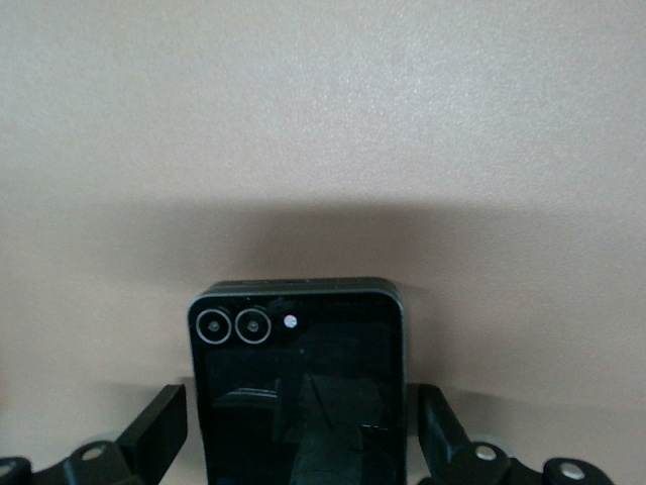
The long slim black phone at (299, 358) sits 5.0 centimetres from the gripper's fingertips.
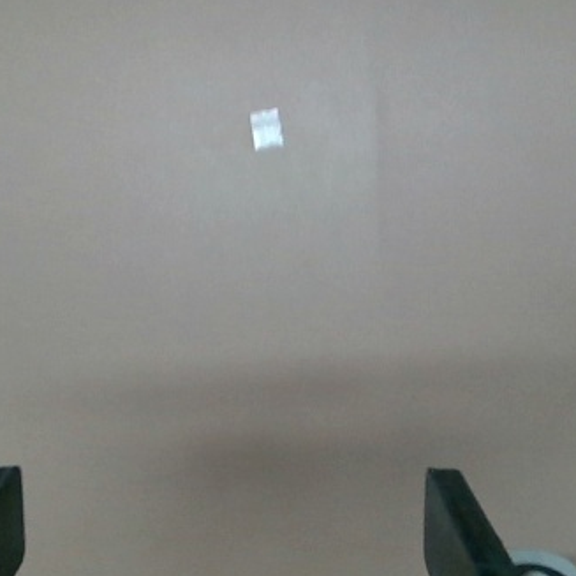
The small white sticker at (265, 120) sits 43.9 centimetres from the gripper's fingertips.
